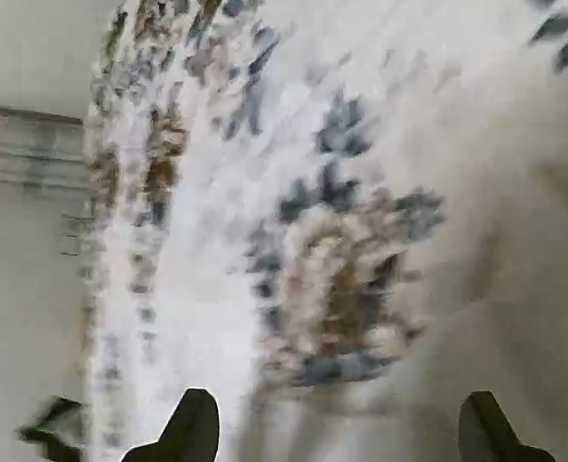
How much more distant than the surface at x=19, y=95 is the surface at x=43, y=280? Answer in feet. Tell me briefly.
Subtracting the depth of the surface at x=19, y=95 from that of the surface at x=43, y=280 gives 1.1ft.
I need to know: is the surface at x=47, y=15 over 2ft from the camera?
yep
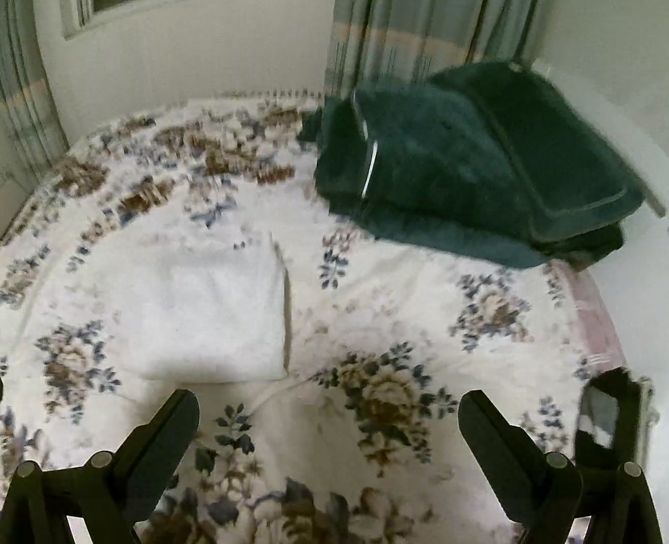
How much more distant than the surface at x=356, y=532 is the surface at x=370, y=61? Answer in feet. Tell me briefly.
Subtracting the depth of the surface at x=356, y=532 from that of the surface at x=370, y=61 gives 2.4ft.
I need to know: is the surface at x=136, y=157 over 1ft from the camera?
yep
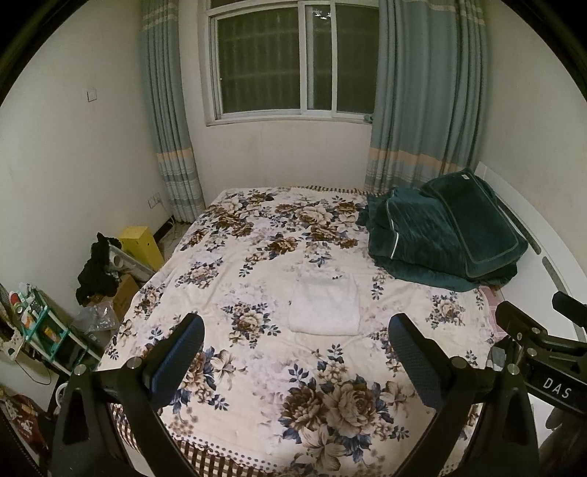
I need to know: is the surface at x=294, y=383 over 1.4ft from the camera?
yep
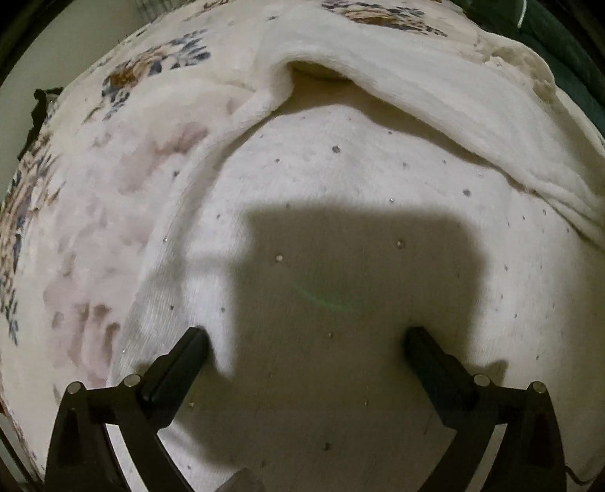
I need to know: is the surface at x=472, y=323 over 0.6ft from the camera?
nope
